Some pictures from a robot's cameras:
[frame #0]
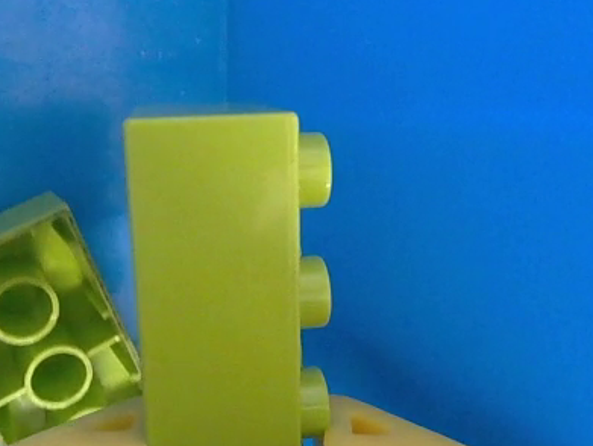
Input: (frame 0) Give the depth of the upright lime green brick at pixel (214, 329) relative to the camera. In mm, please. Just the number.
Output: 68
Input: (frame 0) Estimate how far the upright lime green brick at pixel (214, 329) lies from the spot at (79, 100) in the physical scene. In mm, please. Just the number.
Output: 81
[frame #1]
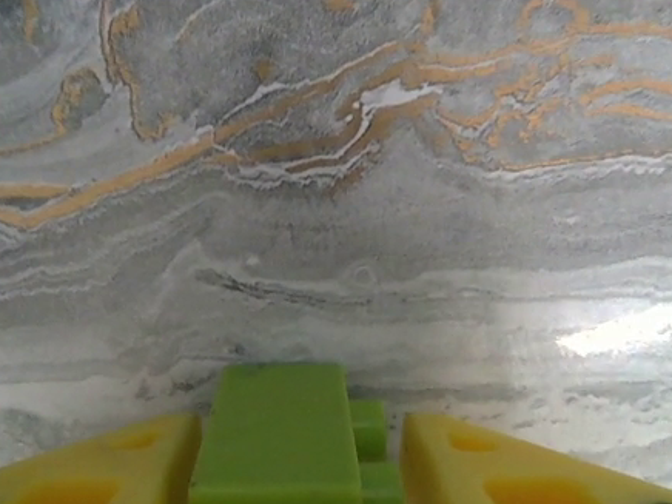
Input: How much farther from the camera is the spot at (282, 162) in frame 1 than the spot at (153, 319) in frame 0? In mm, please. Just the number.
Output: 22
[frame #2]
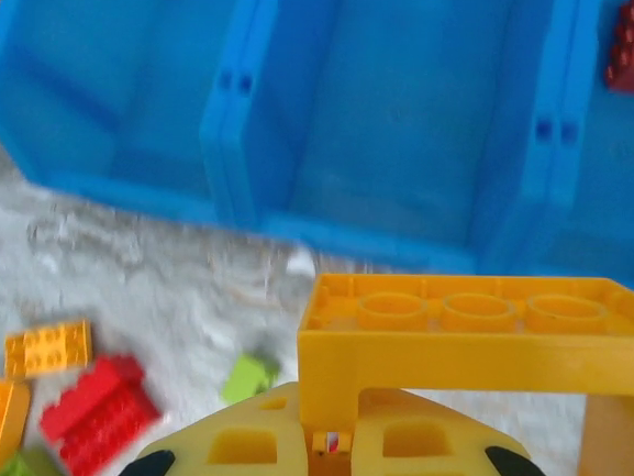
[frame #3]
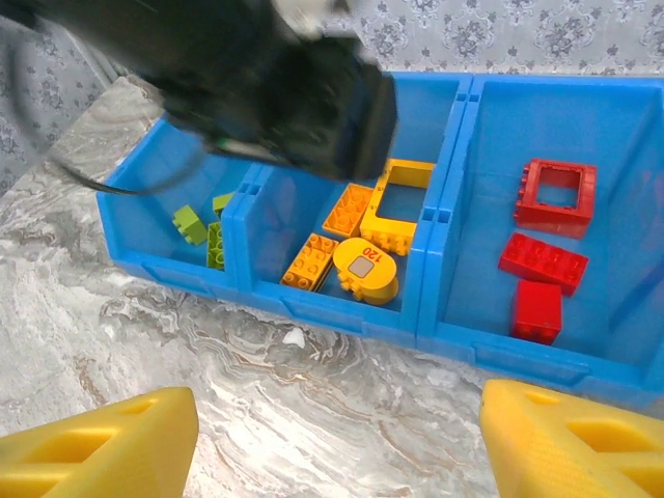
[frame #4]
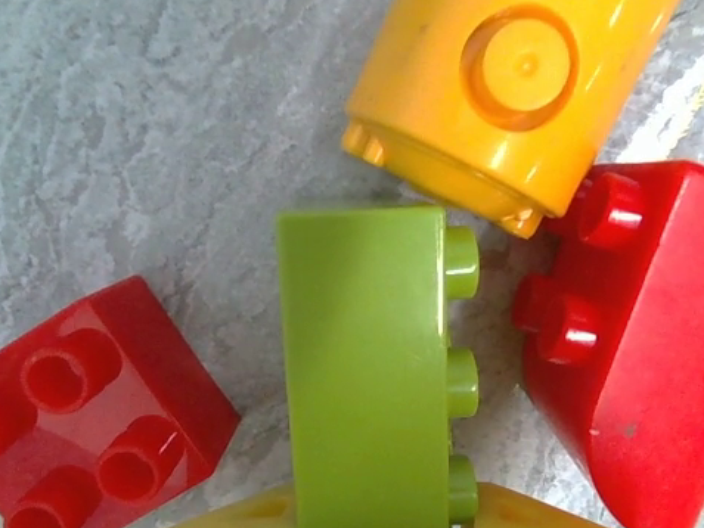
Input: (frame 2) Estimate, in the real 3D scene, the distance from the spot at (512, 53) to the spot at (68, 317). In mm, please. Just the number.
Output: 365
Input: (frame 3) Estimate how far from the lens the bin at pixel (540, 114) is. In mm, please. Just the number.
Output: 363
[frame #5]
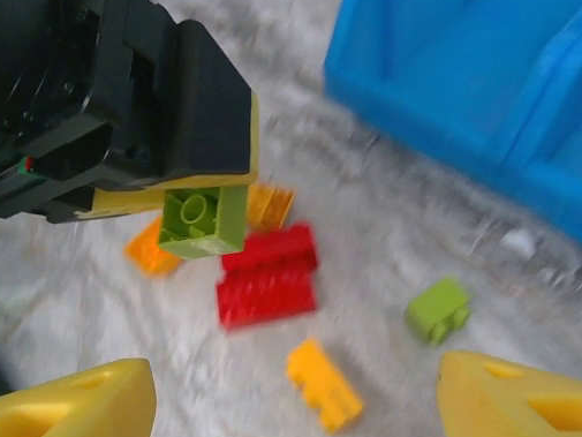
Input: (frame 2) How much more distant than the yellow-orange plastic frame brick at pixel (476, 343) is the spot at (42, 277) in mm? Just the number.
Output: 273
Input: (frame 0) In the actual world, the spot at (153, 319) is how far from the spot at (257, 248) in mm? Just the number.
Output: 14
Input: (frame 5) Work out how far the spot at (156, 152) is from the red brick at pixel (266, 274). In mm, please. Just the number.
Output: 175
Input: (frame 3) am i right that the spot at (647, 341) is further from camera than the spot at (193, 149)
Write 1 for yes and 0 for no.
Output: 0
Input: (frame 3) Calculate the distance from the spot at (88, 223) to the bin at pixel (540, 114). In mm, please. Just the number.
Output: 535
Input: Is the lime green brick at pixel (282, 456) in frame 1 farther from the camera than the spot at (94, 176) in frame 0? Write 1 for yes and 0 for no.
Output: 0
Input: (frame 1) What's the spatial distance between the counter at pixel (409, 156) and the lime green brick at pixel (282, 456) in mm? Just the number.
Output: 45
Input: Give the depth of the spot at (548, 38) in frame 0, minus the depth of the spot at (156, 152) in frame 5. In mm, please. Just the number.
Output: -60
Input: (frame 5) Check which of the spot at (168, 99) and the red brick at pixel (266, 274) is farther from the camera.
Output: red brick at pixel (266, 274)
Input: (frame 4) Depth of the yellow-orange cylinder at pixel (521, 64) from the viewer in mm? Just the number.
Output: 63
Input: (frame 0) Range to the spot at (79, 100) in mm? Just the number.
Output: 127
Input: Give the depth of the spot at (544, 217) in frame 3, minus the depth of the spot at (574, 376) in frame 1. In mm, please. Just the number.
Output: 268
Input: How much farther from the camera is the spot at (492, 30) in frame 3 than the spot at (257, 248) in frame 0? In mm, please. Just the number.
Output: 456
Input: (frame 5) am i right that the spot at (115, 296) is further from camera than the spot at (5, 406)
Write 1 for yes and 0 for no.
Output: 1
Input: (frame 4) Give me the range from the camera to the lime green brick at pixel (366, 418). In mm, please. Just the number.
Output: 66
